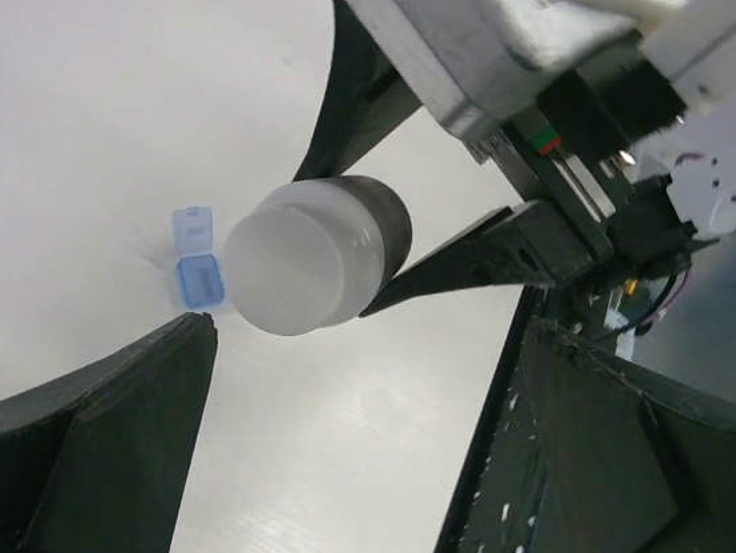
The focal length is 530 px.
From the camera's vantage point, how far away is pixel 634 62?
0.235ft

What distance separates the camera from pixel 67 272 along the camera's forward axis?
0.381 m

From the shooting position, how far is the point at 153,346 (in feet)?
0.377

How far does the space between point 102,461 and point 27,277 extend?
34.4 centimetres

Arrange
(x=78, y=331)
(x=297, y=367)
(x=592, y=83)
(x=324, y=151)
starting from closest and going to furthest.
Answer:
1. (x=592, y=83)
2. (x=324, y=151)
3. (x=78, y=331)
4. (x=297, y=367)

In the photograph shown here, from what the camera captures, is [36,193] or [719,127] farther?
[719,127]

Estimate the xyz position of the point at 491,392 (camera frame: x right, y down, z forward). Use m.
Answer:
(0.113, 0.106, 0.482)

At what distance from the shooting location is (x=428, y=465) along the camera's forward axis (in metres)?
0.431

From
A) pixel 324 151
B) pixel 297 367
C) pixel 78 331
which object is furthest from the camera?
pixel 297 367

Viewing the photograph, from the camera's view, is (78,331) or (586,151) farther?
(78,331)

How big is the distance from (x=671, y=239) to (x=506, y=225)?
14.88 inches

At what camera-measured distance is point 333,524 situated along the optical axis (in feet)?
1.271

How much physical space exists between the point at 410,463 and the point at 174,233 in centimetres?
25.6

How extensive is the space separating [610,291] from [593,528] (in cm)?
51.8

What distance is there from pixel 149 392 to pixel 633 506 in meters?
0.091

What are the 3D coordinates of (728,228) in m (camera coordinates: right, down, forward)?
(0.298, -0.040, 0.423)

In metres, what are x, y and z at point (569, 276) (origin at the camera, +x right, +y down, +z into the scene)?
(0.052, 0.000, 0.135)

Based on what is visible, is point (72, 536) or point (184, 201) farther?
point (184, 201)

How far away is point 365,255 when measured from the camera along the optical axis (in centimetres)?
17.2

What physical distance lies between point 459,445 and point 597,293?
239 millimetres

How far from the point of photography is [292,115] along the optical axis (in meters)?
0.508

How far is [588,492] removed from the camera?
105 mm

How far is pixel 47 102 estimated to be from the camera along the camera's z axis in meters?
0.421
